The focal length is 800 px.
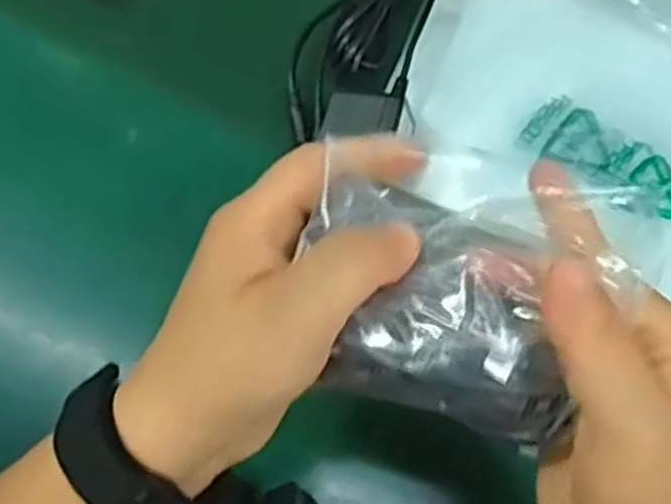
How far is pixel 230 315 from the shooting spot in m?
0.242

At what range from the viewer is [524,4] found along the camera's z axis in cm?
41.6

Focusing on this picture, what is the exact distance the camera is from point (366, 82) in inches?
16.29

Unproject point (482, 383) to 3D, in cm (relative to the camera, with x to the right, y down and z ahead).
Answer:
(4.4, 4.0, 23.7)

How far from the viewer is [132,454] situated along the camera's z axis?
9.48 inches

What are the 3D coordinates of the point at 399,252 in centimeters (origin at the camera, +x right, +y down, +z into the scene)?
(2.0, 0.1, 25.1)

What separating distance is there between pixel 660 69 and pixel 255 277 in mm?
246

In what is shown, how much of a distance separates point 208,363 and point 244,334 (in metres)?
0.015

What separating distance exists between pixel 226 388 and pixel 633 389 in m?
0.116

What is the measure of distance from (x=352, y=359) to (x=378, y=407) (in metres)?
0.258

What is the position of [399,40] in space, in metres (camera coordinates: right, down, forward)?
(0.032, -0.101, 0.422)

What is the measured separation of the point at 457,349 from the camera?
0.240 meters

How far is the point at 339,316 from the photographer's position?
0.240m

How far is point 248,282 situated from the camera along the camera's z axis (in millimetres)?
244

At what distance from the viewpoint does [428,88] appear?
1.329ft

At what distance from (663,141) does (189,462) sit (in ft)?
0.862

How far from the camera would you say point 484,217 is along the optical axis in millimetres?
253
